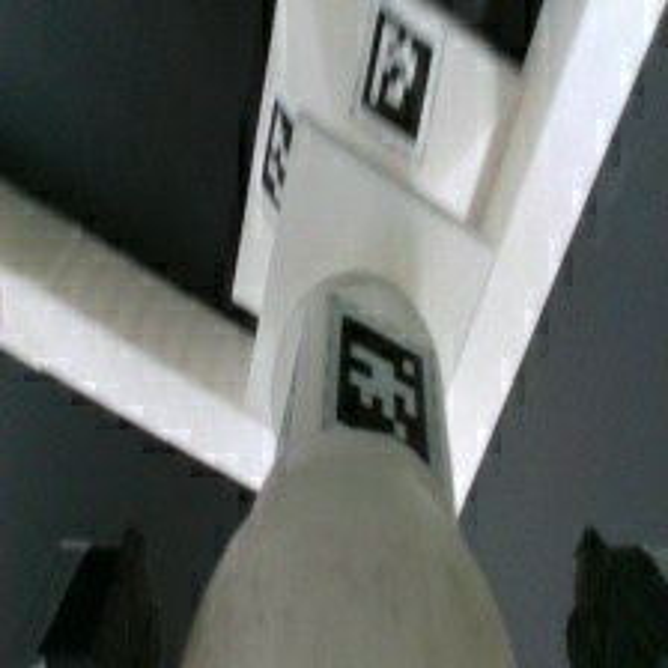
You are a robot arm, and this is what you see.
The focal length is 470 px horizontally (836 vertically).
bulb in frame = Yes.
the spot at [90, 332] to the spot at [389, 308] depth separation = 7.9 cm.
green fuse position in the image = Not in this picture.
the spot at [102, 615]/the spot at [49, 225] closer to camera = The spot at [102, 615].
